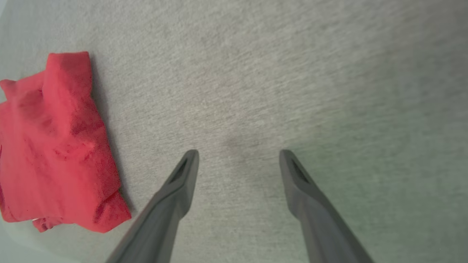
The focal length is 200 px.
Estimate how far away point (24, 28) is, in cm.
25.8
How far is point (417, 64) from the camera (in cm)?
8.1
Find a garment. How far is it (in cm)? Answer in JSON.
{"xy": [56, 181], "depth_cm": 18.7}
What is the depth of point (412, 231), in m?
0.090
